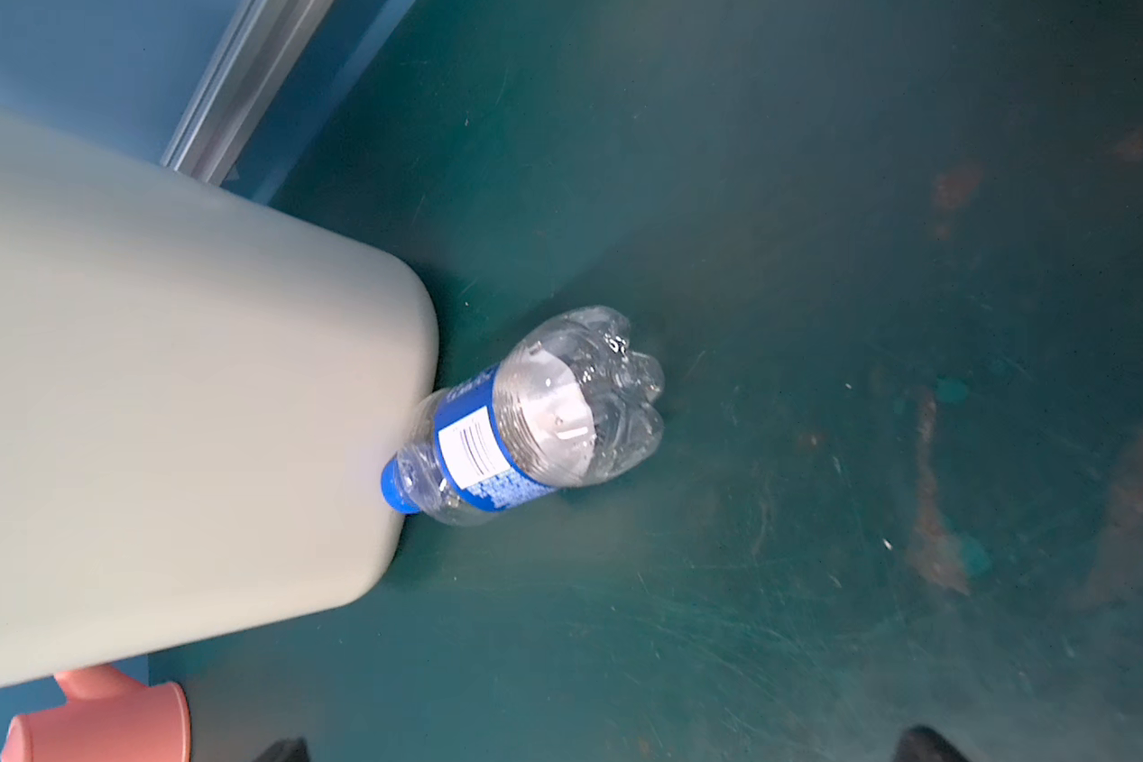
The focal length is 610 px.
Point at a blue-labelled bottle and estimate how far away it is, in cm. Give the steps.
Position in the image: (542, 425)
Endpoints: (484, 371), (558, 488)
Size in the image = √((558 − 484)² + (488 − 371)²) = 138 px
Actual size ≈ 5.2 cm
Distance = focal length × actual size ÷ size in the image = 610 × 5.2 ÷ 138 = 23.0 cm
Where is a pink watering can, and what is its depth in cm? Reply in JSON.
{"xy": [97, 755], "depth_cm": 50.9}
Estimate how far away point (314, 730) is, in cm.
42.3
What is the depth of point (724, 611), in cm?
22.9
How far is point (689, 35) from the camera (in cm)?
25.8
